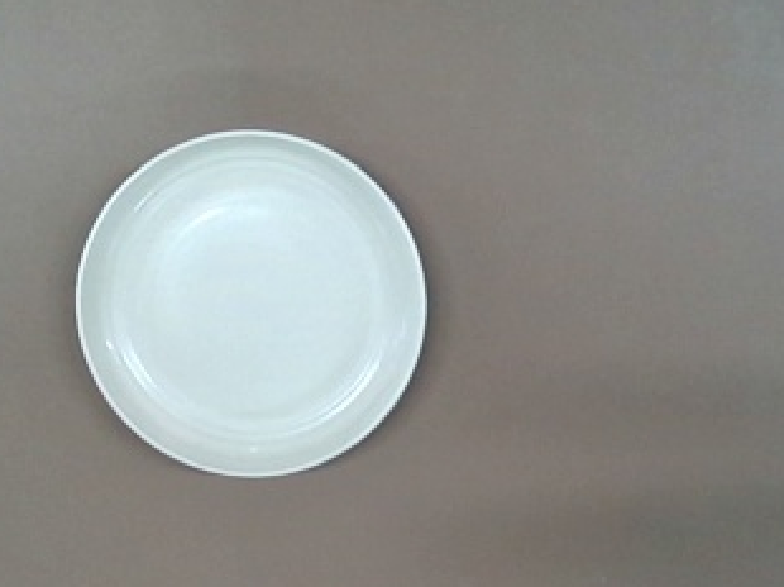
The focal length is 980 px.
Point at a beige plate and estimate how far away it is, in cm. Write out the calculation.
Location: (254, 304)
Edges: (77, 303), (428, 303)
Apparent size = 428 − 77 = 351 px
True size ≈ 20.0 cm
Depth = focal length × true size ÷ apparent size = 980 × 20.0 ÷ 351 = 55.8 cm
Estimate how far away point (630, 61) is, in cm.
55.5
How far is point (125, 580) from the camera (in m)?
0.616
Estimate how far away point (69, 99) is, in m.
0.558
